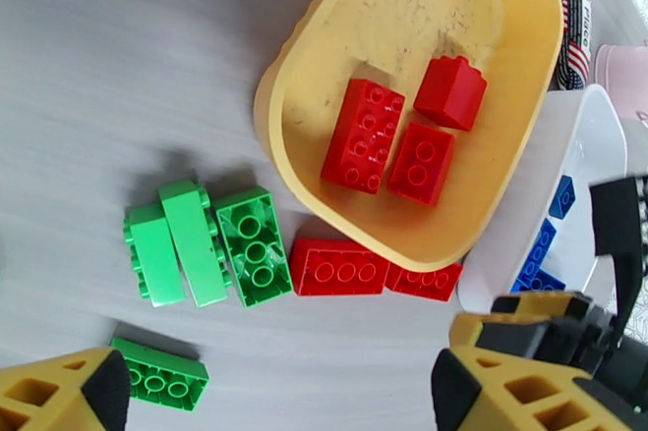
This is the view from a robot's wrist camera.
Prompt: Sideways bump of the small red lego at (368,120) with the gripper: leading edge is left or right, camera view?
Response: Right.

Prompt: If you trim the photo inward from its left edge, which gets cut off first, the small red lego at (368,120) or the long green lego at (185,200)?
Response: The long green lego.

